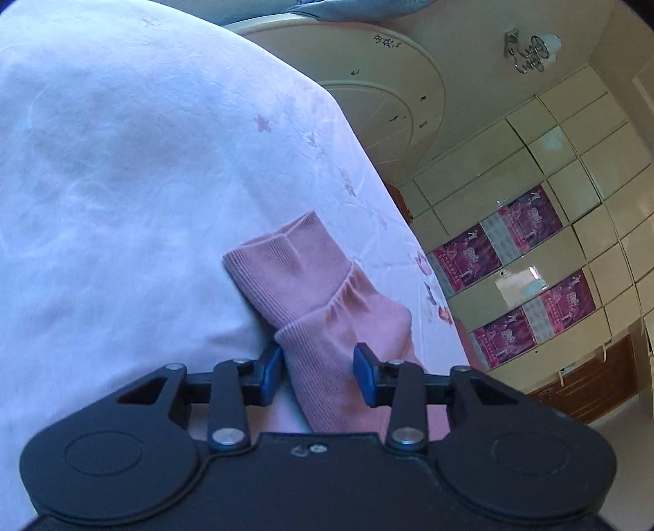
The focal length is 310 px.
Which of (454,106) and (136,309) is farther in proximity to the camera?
(454,106)

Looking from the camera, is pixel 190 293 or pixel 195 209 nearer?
pixel 190 293

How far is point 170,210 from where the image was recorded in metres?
0.129

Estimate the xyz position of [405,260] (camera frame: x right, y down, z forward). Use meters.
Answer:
(0.100, -0.019, 0.350)

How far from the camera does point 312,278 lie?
16.2 centimetres

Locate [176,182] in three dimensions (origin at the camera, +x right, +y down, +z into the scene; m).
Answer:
(-0.074, -0.049, 0.139)

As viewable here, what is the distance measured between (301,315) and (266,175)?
0.372ft

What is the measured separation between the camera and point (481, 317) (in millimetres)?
2156

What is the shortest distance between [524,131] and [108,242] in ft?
8.322

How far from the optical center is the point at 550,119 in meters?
1.583

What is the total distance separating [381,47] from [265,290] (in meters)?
0.888

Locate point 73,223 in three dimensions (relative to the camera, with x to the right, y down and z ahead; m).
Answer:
(-0.094, -0.021, 0.086)

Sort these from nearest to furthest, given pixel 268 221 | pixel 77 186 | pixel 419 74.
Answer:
pixel 77 186, pixel 268 221, pixel 419 74

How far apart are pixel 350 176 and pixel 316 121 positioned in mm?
74

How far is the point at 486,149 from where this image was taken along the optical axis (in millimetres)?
1898

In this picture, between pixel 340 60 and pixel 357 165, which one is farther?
pixel 340 60

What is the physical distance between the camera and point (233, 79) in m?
0.202

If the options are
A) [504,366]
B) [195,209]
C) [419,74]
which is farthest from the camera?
[504,366]

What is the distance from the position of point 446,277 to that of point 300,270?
2294 mm

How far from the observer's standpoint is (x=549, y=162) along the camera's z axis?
1.683 m

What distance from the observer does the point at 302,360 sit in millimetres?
124

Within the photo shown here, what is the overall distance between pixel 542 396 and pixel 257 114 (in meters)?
3.420

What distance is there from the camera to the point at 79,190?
0.091 meters
